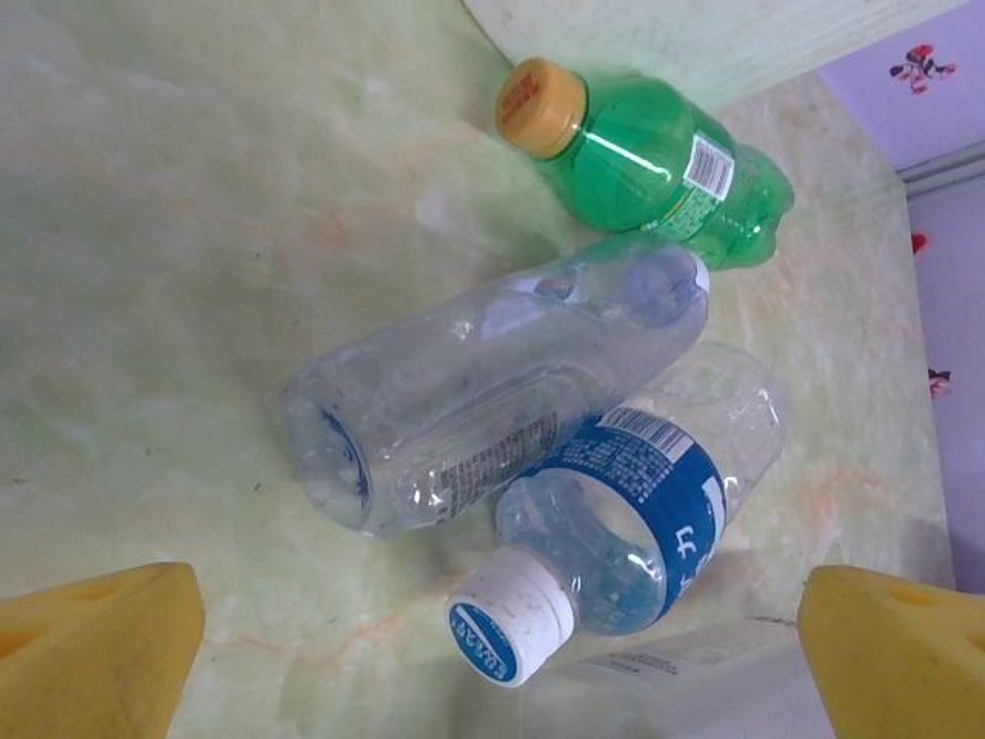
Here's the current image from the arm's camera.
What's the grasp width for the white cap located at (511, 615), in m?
0.035 meters.

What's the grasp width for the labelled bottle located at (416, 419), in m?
0.052 meters.

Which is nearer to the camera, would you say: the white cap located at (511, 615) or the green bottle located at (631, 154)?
The white cap.

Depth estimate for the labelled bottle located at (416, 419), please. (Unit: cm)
13.9 centimeters.

